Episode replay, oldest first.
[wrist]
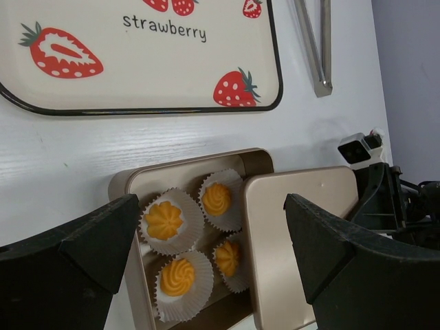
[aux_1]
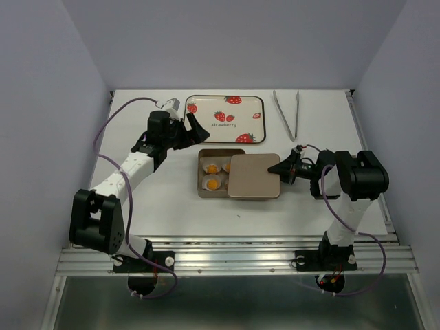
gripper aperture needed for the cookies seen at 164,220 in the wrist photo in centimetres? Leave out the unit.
3.8
